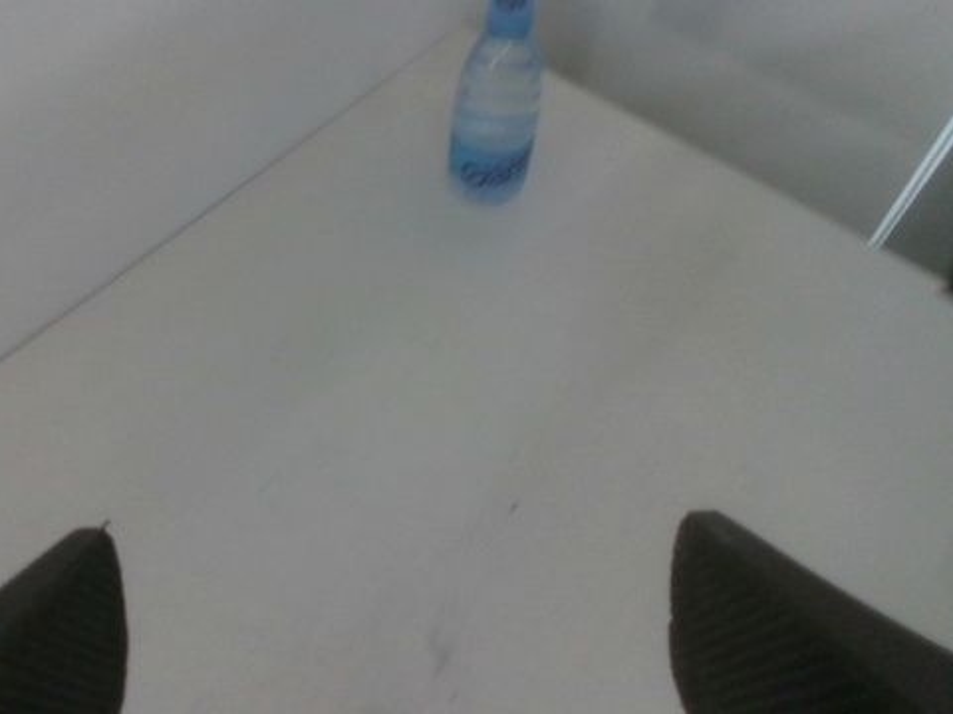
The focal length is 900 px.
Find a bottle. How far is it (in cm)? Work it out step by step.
Location: (499, 82)
Edge pixels: (457, 95), (538, 104)
Size in pixels = √((538 − 457)² + (104 − 95)²) = 81 px
Actual size ≈ 6.0 cm
Depth = focal length × actual size ÷ size in pixels = 900 × 6.0 ÷ 81 = 66.7 cm
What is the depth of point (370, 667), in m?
0.523
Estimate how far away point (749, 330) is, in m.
0.653
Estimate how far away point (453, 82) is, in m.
0.817
